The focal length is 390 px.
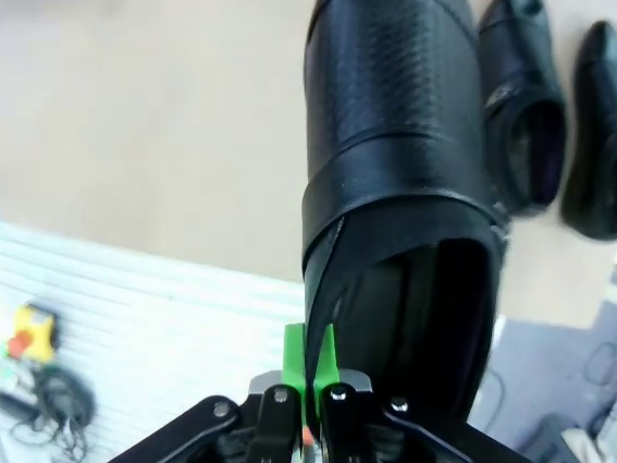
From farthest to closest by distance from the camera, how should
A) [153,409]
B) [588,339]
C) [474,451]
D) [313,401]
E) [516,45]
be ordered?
[588,339], [153,409], [516,45], [313,401], [474,451]

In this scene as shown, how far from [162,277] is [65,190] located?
0.704ft

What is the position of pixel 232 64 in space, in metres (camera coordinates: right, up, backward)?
(-0.078, 0.172, -0.379)

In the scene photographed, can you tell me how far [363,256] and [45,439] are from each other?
0.93 metres

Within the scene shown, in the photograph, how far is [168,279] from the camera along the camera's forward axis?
57.5 centimetres

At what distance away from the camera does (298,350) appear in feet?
0.42

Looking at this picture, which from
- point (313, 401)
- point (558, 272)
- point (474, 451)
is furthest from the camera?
point (558, 272)

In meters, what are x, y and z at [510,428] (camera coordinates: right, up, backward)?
(0.944, -0.910, -1.512)

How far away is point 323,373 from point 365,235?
0.146 ft

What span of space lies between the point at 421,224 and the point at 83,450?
854 millimetres

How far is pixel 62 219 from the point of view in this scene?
1.369 feet

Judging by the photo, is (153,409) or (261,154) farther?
(153,409)

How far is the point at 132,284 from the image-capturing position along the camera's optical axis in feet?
1.90

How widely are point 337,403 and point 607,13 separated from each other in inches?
22.34

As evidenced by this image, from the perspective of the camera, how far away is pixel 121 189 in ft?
1.34

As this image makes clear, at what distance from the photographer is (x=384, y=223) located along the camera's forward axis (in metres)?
0.11

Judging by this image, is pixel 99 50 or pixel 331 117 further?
pixel 99 50

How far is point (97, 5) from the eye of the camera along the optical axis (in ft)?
1.18

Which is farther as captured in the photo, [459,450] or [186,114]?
[186,114]

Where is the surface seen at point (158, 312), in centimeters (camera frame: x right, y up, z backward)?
(-23.8, -12.7, -58.8)

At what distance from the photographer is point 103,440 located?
25.74 inches

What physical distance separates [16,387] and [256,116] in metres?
0.74

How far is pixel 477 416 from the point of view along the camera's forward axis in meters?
1.50
